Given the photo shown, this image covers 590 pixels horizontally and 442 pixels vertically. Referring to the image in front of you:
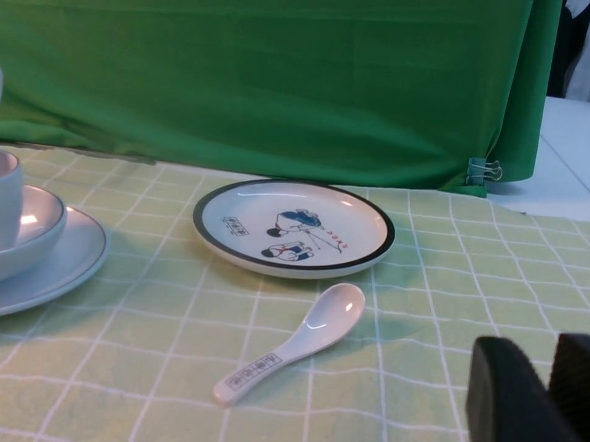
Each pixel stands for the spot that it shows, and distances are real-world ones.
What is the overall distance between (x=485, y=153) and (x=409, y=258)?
0.211 metres

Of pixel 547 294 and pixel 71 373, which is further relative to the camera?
pixel 547 294

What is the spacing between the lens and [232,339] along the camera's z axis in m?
0.389

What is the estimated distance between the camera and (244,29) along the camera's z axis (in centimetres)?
63.3

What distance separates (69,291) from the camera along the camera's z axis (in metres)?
0.428

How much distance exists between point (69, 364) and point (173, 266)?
0.129 metres

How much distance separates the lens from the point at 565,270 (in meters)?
0.513

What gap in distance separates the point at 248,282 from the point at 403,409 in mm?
171

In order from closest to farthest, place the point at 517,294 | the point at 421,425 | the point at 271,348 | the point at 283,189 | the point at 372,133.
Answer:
the point at 421,425
the point at 271,348
the point at 517,294
the point at 283,189
the point at 372,133

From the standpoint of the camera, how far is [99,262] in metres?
0.434

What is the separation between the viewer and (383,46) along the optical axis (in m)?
0.618

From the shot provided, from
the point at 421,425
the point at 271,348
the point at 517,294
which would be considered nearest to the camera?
the point at 421,425

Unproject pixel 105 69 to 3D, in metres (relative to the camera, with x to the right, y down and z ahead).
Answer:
(-0.221, -0.178, 0.676)

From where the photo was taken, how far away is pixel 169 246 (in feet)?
1.635

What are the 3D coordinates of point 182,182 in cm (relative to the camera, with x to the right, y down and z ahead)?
(-12.3, -4.2, 62.4)

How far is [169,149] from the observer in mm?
685

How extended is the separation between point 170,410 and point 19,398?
0.085 metres

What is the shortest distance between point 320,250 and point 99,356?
0.686ft

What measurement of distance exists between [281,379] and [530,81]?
456 mm

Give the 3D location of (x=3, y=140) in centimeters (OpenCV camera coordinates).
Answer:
(-34.8, -9.6, 70.0)

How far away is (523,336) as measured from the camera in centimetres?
41.6

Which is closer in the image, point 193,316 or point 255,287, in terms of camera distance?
point 193,316

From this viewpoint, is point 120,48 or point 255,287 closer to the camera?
point 255,287
